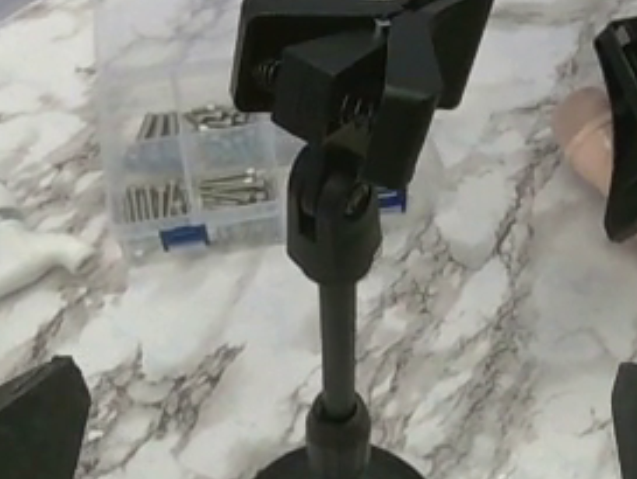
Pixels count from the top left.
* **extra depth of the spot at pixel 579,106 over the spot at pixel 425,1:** 0.312 metres
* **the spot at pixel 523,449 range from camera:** 0.474 metres
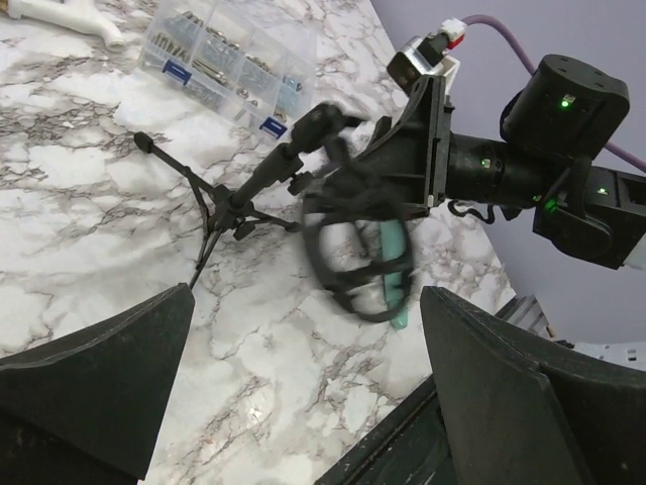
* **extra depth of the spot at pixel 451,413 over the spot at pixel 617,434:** 0.062 metres
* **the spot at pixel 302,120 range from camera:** 0.265 metres
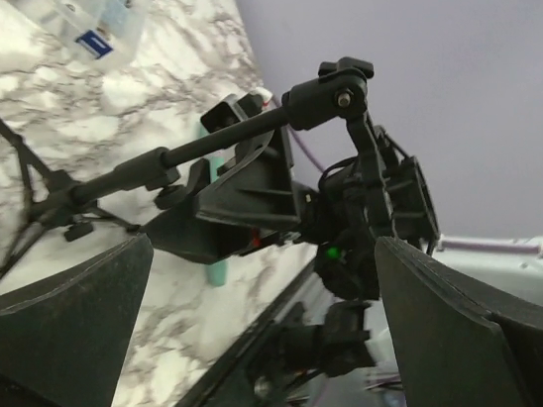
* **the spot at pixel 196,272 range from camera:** 0.471 metres
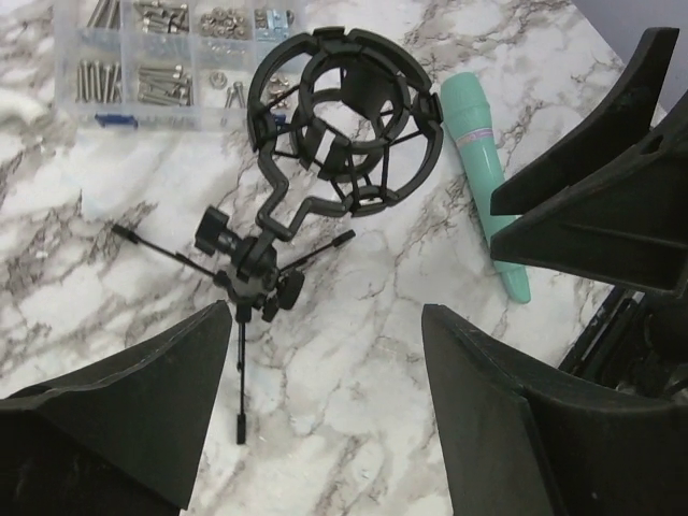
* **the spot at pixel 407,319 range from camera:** 0.394 metres
